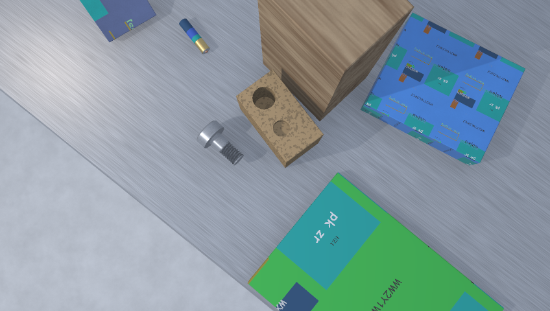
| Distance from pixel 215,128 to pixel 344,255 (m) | 0.189 |
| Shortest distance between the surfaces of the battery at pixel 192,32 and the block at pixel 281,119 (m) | 0.073 |
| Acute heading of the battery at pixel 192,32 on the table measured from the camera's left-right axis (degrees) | 52 |
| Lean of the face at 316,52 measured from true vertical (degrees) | 0 |
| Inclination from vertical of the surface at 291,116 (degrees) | 90 |
